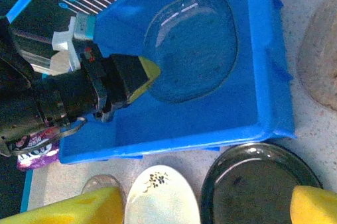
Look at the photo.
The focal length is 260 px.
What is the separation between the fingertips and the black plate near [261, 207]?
217 millimeters away.
